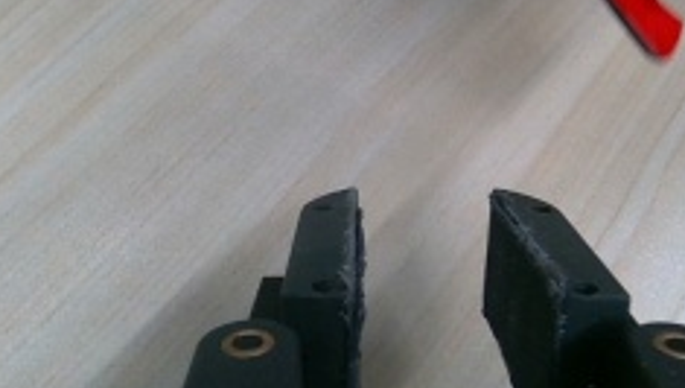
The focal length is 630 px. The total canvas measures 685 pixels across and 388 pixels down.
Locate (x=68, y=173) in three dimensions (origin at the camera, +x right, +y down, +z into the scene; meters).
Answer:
(-0.058, -0.004, 0.137)

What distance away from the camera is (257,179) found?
0.140 meters

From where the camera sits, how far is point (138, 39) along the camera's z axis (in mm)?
150

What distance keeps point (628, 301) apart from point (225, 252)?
0.275 ft

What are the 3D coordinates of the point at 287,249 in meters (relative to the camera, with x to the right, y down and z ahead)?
(-0.012, 0.012, 0.135)

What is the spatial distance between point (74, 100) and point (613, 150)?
0.413 ft

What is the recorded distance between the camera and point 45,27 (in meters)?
0.149

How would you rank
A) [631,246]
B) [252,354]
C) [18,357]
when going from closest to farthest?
[252,354] < [18,357] < [631,246]

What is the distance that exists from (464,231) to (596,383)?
67 millimetres

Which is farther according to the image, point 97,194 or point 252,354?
point 97,194

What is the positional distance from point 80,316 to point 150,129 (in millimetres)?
42

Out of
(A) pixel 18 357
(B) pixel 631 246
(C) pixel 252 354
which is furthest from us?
(B) pixel 631 246

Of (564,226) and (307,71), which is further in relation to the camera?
(307,71)

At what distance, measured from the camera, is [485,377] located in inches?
5.06

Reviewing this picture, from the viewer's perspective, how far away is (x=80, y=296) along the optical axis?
0.127 meters

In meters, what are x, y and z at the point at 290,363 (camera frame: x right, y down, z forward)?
(-0.006, 0.018, 0.068)

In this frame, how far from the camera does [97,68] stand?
0.146 metres

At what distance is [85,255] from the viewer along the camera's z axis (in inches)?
5.14

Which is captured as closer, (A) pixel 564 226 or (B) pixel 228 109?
(A) pixel 564 226

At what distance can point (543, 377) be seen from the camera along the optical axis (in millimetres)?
77

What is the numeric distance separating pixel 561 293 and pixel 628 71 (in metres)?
0.108

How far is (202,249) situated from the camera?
0.133 meters

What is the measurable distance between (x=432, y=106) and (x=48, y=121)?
8.6 centimetres
